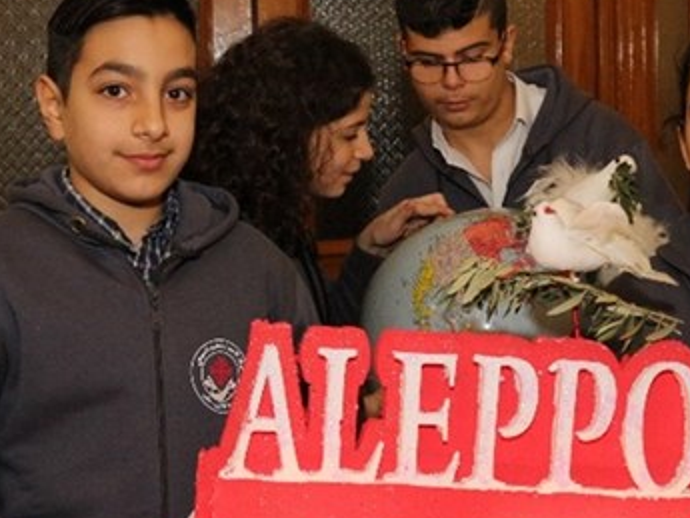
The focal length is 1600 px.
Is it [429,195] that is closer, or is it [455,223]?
[455,223]

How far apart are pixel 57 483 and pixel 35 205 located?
39 cm

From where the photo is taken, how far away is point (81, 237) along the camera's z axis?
2199 millimetres

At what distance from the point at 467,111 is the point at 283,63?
0.43 meters

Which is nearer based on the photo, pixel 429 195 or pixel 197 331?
pixel 197 331

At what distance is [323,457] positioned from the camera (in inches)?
82.5

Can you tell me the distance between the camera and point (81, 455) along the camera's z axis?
211 cm

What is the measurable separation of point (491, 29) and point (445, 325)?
96 cm

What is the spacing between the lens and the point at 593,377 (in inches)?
81.9

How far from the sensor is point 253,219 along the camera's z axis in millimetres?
2814

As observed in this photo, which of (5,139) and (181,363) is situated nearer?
(181,363)

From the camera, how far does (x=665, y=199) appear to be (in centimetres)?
299

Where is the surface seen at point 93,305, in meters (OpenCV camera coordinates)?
(-0.33, 0.06, 2.15)

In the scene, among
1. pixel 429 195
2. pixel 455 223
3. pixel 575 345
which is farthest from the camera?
pixel 429 195

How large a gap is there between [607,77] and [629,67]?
2.9 inches

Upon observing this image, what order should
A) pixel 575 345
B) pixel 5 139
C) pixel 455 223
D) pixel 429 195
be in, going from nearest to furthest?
pixel 575 345
pixel 455 223
pixel 429 195
pixel 5 139

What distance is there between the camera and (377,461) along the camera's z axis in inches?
82.5

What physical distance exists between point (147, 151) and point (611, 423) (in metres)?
0.71

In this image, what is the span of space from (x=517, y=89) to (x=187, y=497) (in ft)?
4.90

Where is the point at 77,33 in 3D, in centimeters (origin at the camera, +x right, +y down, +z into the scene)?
(-36, -31, 221)

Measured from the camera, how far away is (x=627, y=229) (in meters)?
2.09

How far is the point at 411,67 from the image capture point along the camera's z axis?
128 inches

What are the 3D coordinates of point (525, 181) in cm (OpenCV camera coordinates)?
(36, -16, 324)
